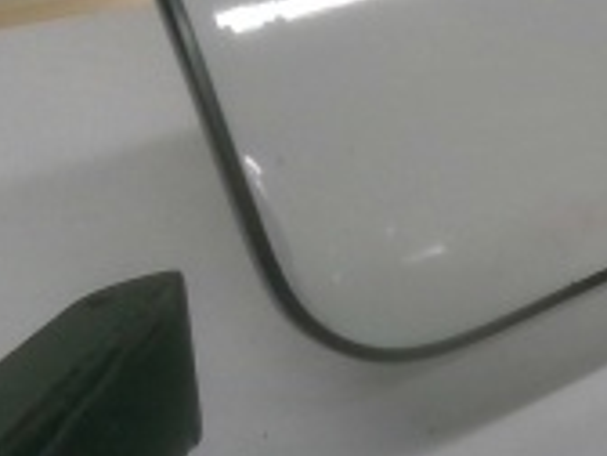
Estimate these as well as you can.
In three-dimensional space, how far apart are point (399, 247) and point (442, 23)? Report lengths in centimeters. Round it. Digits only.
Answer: 5
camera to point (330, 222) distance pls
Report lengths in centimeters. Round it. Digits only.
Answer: 17
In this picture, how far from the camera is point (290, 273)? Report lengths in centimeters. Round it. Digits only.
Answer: 17
